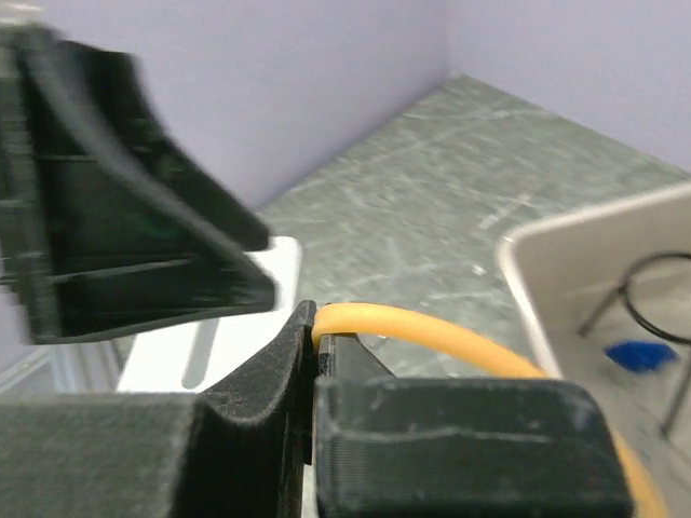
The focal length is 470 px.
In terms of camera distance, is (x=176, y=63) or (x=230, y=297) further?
(x=176, y=63)

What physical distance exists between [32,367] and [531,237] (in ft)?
2.28

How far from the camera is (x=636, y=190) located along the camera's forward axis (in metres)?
0.57

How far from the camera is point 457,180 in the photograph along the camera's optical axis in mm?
661

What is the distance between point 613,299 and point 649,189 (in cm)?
17.8

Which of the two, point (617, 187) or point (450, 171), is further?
point (450, 171)

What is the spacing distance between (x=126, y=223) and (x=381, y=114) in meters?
0.70

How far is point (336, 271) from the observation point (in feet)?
2.05

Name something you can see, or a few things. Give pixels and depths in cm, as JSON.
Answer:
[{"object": "tan rubber tube", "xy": [421, 329], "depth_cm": 10.7}]

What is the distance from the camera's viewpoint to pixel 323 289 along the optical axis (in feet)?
2.01

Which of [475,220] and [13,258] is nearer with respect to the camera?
[13,258]

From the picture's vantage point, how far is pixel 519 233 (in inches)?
15.68

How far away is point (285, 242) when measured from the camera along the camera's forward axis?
2.182ft

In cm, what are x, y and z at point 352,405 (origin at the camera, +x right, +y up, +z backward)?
(0.0, -1.0, -3.4)

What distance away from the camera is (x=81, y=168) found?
0.15 metres

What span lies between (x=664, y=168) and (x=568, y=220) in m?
0.28

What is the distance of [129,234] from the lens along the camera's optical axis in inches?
6.45

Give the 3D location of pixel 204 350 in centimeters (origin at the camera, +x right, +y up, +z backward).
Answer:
(-17.5, -11.3, -58.1)
